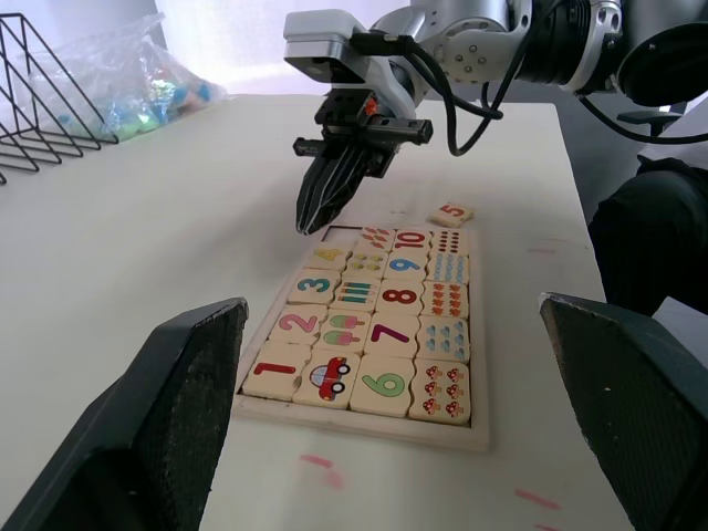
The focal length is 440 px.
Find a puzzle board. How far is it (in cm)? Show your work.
Location: (367, 345)
Endpoints: (266, 315), (484, 342)
Apparent size = √((484 - 266)² + (342 - 315)²) = 220 px
True size ≈ 13.0 cm
Depth = focal length × true size / apparent size = 440 × 13.0 / 220 = 26.0 cm
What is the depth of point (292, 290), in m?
0.29
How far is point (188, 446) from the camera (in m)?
0.07
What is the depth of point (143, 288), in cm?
30.3
